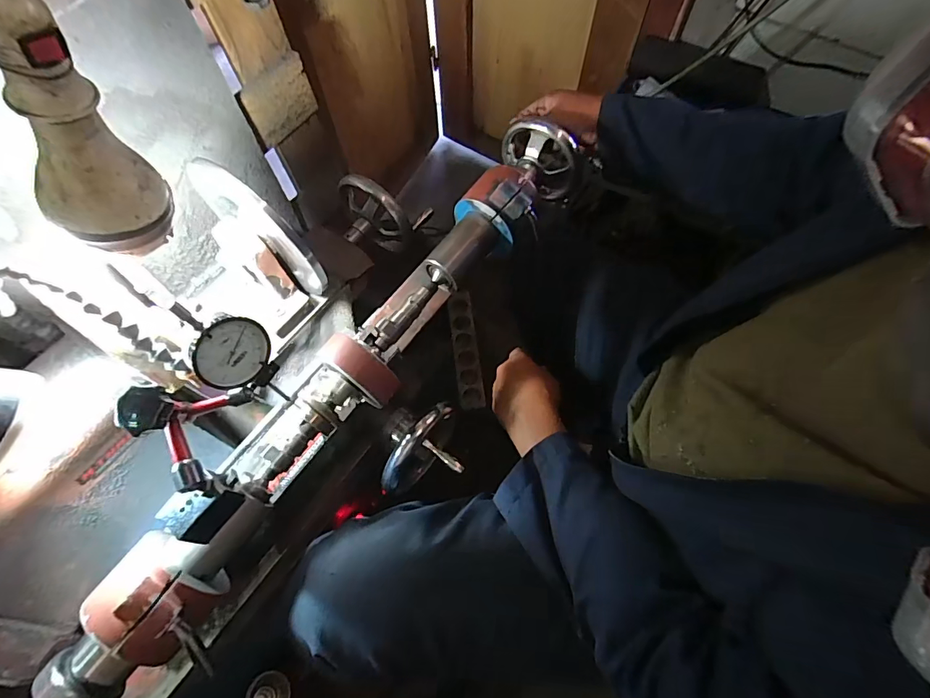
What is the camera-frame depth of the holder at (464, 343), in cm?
100.8
